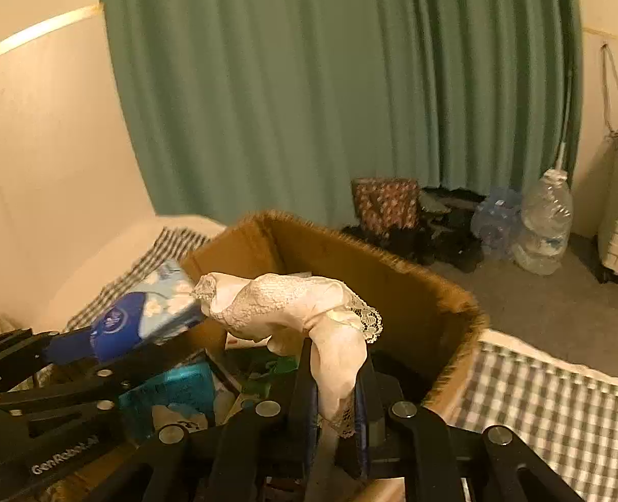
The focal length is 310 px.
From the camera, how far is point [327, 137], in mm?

Point [327, 137] sits about 1183mm away.

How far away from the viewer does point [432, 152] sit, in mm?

1723mm from the camera.

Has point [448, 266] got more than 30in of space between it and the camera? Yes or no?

Yes

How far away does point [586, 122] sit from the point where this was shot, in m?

It's about 1.000m away.

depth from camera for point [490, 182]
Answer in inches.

Roughly 63.7in.

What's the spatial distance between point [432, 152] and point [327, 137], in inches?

Straight line: 34.3in.

